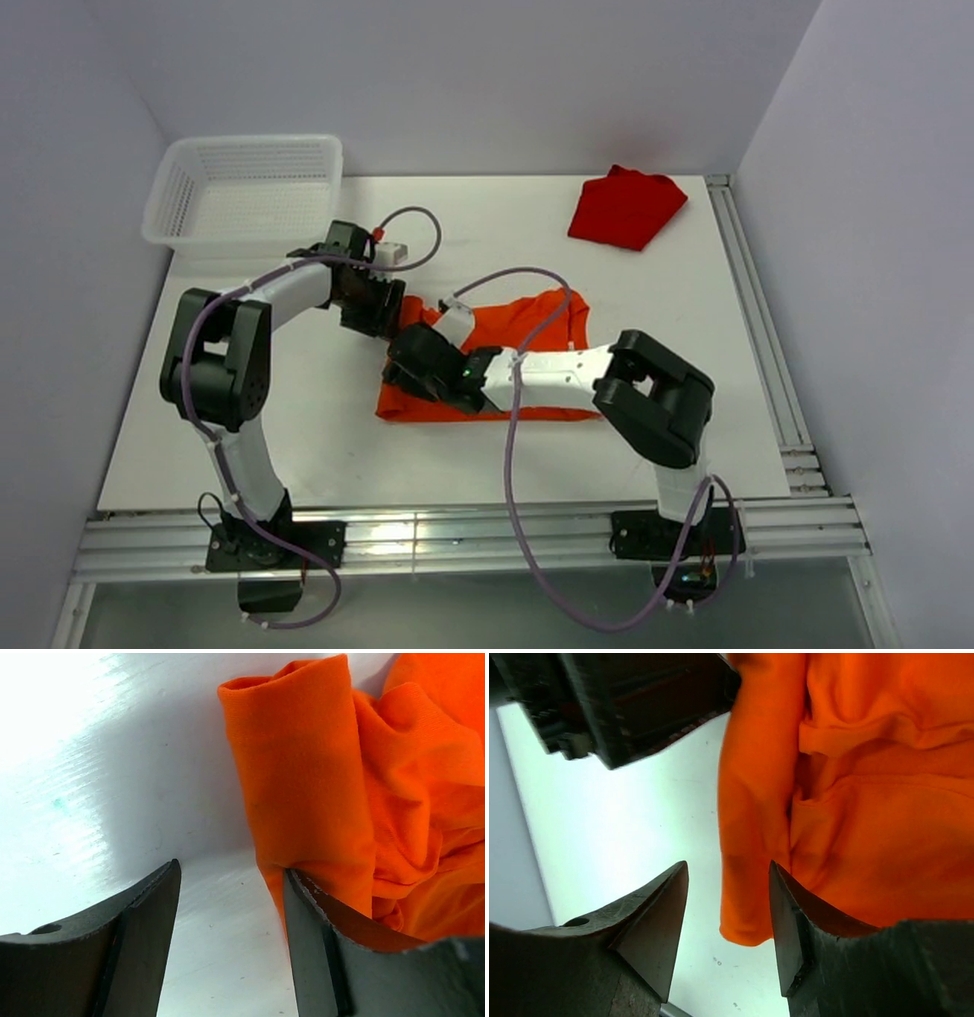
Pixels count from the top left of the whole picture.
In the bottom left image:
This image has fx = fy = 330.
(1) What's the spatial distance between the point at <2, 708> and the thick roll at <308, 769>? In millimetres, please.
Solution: Approx. 105 millimetres.
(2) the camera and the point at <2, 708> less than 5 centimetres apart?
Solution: Nope.
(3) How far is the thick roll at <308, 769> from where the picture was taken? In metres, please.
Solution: Approx. 0.119 metres.
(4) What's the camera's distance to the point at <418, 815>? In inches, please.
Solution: Approx. 5.4 inches.
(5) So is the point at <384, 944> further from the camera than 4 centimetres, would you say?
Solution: Yep.
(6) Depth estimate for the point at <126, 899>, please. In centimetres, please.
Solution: Approx. 9.8 centimetres.
